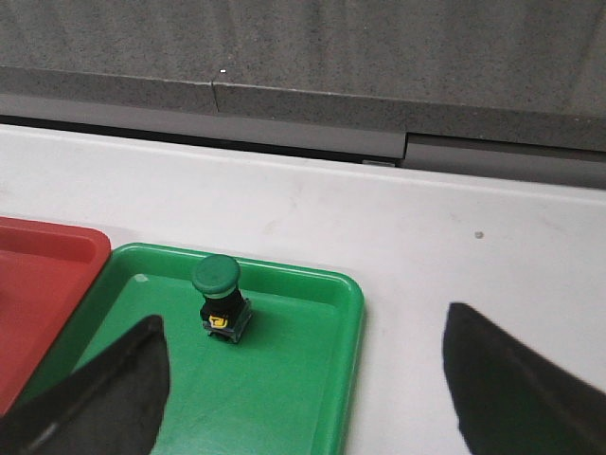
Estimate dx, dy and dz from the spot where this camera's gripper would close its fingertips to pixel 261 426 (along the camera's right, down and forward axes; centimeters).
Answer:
(-3.2, 12.8, 24.3)

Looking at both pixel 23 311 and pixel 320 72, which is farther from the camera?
pixel 320 72

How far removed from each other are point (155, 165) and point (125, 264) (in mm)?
175

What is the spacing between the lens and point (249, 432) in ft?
1.17

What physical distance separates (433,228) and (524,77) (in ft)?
0.64

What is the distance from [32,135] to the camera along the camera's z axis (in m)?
0.65

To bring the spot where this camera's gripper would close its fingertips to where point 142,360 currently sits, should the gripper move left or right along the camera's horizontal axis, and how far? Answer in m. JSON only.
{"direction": "left", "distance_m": 0.035}

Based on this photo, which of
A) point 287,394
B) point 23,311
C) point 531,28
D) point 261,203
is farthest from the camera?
point 531,28

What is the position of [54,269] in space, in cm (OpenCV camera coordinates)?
(-25.0, 5.4, 47.9)

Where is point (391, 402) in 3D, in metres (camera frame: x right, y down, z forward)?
(0.072, 0.146, 0.370)

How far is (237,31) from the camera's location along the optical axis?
2.049 feet

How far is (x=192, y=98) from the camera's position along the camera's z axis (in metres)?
0.55

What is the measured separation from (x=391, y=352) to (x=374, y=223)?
5.91 inches

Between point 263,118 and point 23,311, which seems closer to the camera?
point 23,311

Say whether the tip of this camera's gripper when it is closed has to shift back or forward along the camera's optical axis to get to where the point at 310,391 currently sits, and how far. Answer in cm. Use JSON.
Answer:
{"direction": "forward", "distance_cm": 26.0}

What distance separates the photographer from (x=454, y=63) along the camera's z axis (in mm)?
539

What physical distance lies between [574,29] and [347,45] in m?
0.28

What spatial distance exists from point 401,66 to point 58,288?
1.434 ft

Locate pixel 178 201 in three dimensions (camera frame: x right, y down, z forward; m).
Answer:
(-0.142, -0.018, 0.544)

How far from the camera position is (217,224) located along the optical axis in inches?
20.23

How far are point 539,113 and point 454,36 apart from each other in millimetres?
176

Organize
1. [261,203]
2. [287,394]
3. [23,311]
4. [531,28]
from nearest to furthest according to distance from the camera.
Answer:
1. [287,394]
2. [23,311]
3. [261,203]
4. [531,28]

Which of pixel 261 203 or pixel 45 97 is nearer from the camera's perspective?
pixel 261 203

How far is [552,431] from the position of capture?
6.8cm

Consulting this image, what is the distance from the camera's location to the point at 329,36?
60.3 cm

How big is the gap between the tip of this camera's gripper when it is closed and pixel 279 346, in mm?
302

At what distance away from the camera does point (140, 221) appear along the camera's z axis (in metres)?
0.52
